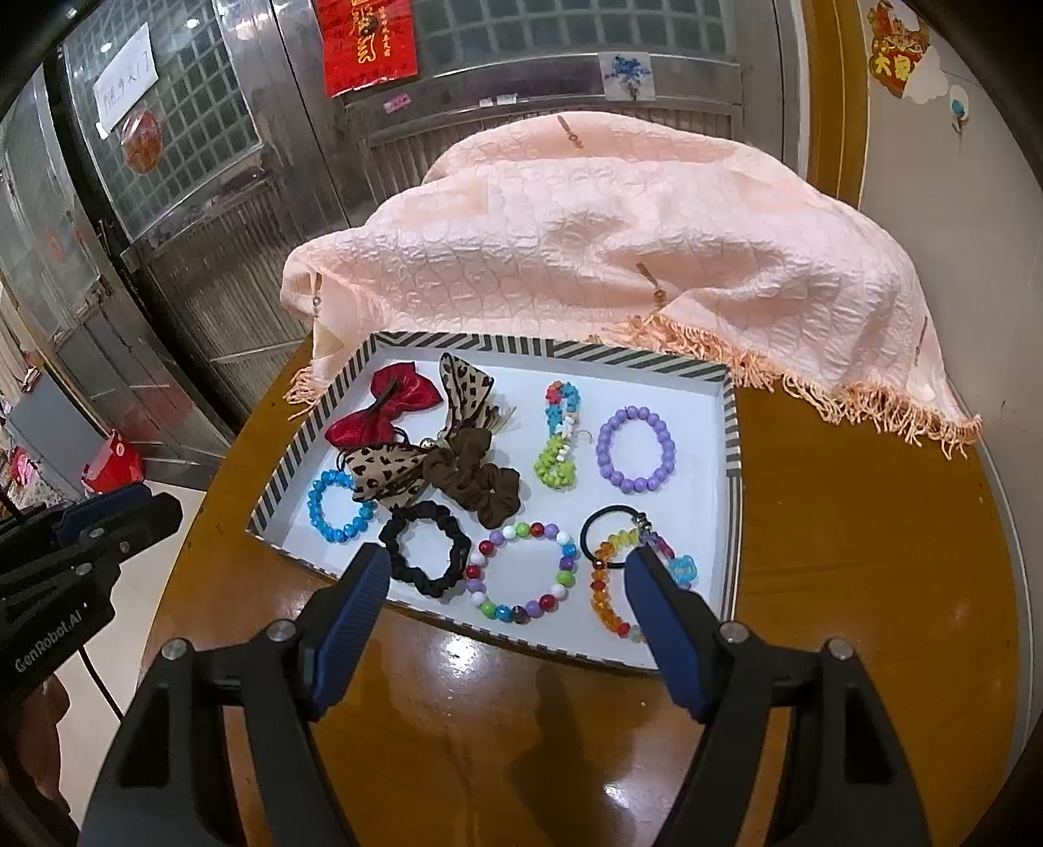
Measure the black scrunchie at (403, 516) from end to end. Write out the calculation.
Real span ≈ 5.7 cm
Edge pixels: (406, 582), (446, 507)
Span in pixels = √((446 - 406)² + (582 - 507)²) = 85 px
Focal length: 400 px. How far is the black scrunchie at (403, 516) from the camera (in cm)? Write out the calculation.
Depth = focal length × real span / span in pixels = 400 × 5.7 / 85 = 26.8 cm
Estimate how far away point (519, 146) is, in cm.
44.7
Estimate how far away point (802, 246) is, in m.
0.232
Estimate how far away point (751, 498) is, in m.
0.245
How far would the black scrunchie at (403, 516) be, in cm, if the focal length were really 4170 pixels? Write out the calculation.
Depth = focal length × real span / span in pixels = 4170 × 5.7 / 85 = 279.6 cm
